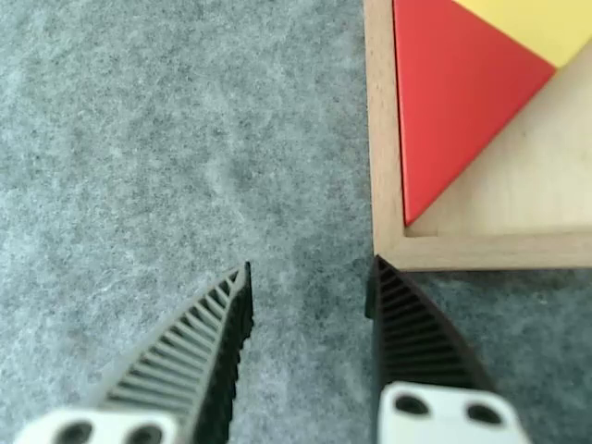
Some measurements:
> At what distance from the camera does the point at (42, 268) appear? Answer in cm.
17.0 centimetres.
> Checking: how far is the red triangle at (453, 103) from my camera right now? Answer in cm.
13.6 centimetres.
> Need depth of the point at (312, 72) from the camera. Answer in cm.
16.0 centimetres.
> Find which of the point at (531, 380) and the point at (142, 212) lies farther from the camera.
The point at (142, 212).
> From where the camera stands, is the point at (517, 31) or the point at (59, 191) closer?
The point at (517, 31).
> What is the depth value of the point at (552, 418)? Answer in cm.
12.5 centimetres.
